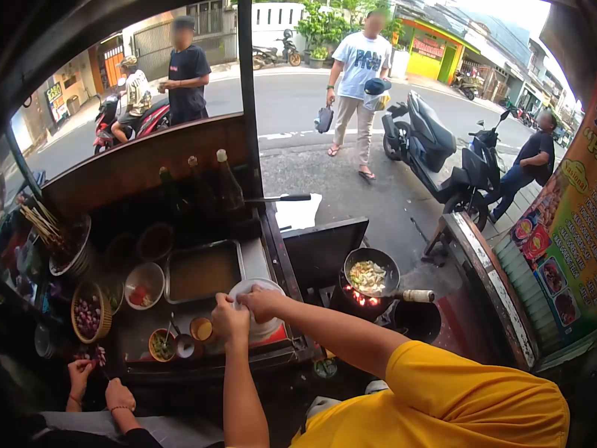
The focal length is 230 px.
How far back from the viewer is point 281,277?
0.65 m

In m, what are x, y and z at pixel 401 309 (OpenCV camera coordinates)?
(1.110, 0.933, 2.196)

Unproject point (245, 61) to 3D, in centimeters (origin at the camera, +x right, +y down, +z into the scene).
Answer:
(-12.2, -35.5, 39.9)

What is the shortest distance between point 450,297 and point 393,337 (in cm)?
156.0

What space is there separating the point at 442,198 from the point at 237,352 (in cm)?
219.9

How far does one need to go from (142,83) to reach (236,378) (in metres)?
2.58

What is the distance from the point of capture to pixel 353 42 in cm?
146.1

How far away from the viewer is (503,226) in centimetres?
184.2

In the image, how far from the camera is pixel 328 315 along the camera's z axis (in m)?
0.37

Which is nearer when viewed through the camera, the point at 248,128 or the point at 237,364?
the point at 237,364

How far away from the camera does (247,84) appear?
450 millimetres

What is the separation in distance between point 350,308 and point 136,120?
8.488 feet

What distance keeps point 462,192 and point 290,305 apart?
2036 mm

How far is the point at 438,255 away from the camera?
5.479 ft

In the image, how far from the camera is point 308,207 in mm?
1859

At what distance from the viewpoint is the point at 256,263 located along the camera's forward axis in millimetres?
679

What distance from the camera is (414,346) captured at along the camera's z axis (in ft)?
0.84

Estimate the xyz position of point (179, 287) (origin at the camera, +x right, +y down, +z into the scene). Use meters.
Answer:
(-0.346, 0.179, 0.579)

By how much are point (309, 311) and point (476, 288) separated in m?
1.76
